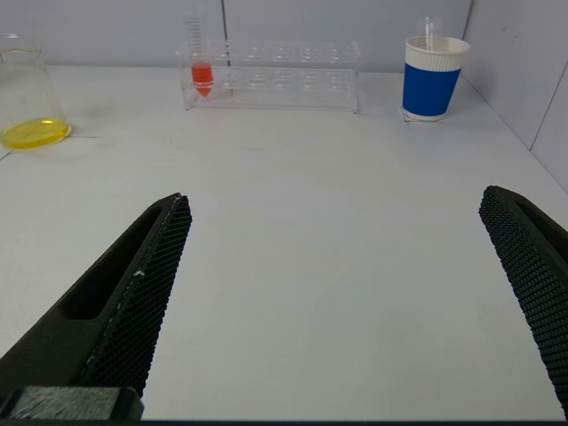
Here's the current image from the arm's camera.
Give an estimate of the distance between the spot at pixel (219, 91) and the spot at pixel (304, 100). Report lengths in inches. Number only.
4.7
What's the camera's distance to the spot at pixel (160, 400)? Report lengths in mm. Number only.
215
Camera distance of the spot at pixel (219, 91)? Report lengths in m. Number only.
0.546
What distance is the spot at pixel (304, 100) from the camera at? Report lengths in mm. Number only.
523
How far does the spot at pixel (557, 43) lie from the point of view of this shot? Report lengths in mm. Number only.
385
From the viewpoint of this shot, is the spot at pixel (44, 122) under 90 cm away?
Yes
